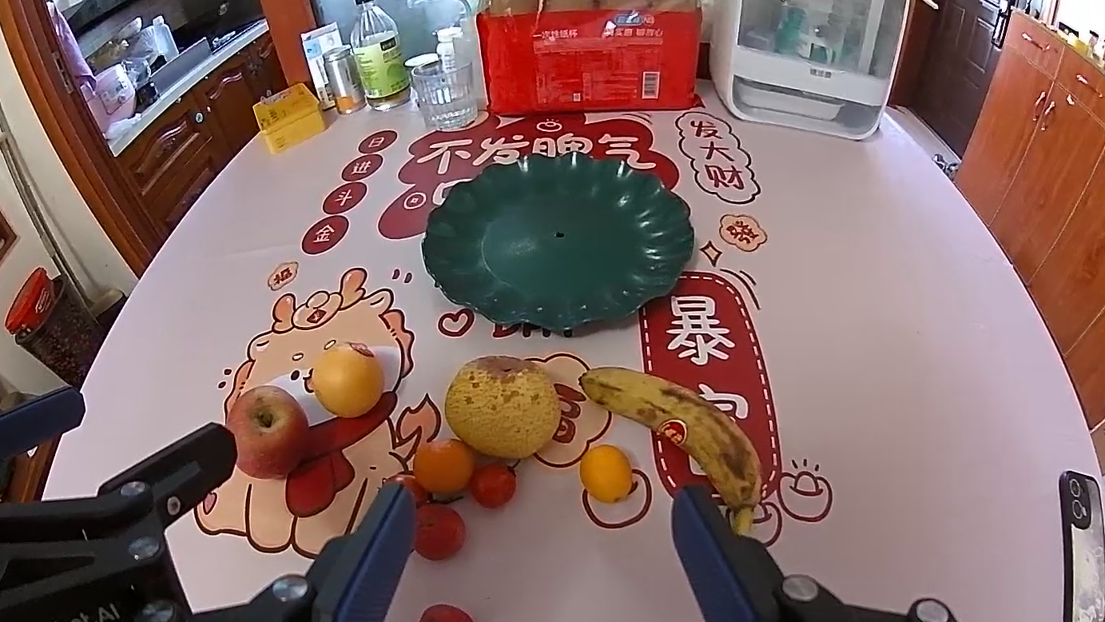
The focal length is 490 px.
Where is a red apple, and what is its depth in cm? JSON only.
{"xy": [269, 432], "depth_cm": 28.7}
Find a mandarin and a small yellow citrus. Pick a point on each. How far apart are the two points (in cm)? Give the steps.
Mandarin: pixel (443, 466), depth ≈ 28.5 cm
Small yellow citrus: pixel (606, 472), depth ≈ 28.5 cm
Difference across the image ≈ 9.8 cm
Depth difference = 28.5 − 28.5 = 0.0 cm
Distance = √(difference across the image² + depth difference²) = √(9.8² + 0.0²) = 9.8 cm
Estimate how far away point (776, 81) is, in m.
0.500
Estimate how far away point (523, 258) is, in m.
0.423
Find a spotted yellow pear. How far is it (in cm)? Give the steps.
Location: (502, 408)
Edges: (445, 395), (561, 420)
Size in pixels = √((561 − 445)² + (420 − 395)²) = 119 px
True size ≈ 7.2 cm
Depth = focal length × true size ÷ size in pixels = 490 × 7.2 ÷ 119 = 29.6 cm
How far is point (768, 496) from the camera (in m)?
0.291
